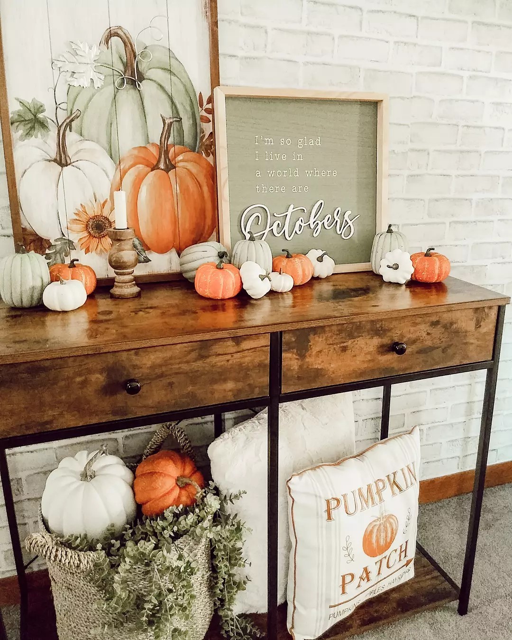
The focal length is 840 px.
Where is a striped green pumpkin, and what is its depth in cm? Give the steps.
Position in the image: (386, 246)
Edge pixels: (371, 263), (399, 232)
Size in the image = sqrt((399 - 371)^2 + (263 - 232)^2) = 42 px
Physical size: about 8.6 cm
Distance from the camera = focal length * physical size / size in the image = 840 * 8.6 / 42 = 172.0 cm
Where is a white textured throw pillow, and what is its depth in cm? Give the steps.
Position in the image: (250, 476)
Edge pixels: (235, 610), (308, 399)
Size in the image = sqrt((308 - 235)^2 + (610 - 399)^2) = 223 px
Physical size: about 44.6 cm
Distance from the camera = focal length * physical size / size in the image = 840 * 44.6 / 223 = 168.0 cm
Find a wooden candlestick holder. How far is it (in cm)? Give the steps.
Position in the image: (123, 263)
Edge pixels: (121, 229), (125, 297)
Size in the image = sqrt((125 - 121)^2 + (297 - 229)^2) = 68 px
Physical size: about 12.4 cm
Distance from the camera = focal length * physical size / size in the image = 840 * 12.4 / 68 = 153.2 cm
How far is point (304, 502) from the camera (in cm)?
159.4
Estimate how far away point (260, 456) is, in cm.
162.9
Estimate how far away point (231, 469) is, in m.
1.615
